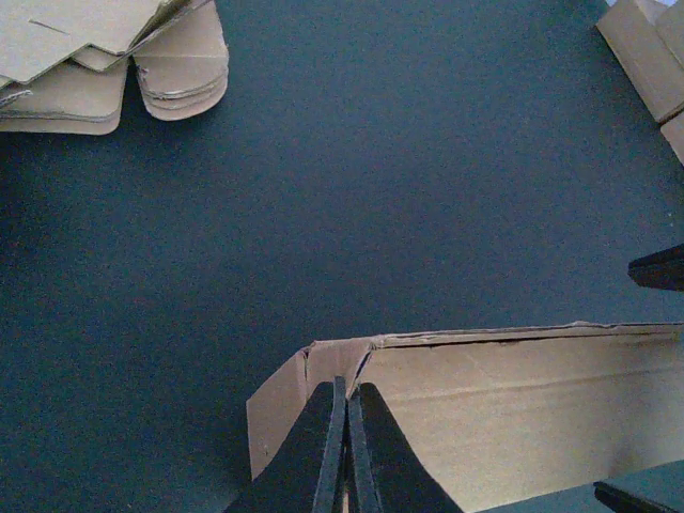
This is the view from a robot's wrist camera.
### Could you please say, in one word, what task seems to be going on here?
Folding

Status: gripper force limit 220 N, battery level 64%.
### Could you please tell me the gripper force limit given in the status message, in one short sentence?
The gripper force limit is 220 N.

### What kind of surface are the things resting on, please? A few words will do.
A dark blue-green surface

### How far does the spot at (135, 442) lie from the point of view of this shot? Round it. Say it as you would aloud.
seventeen centimetres

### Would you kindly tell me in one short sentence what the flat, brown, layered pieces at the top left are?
They look like a stack of flat cardboard pieces.

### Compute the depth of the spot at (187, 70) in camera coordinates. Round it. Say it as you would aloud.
twenty-five centimetres

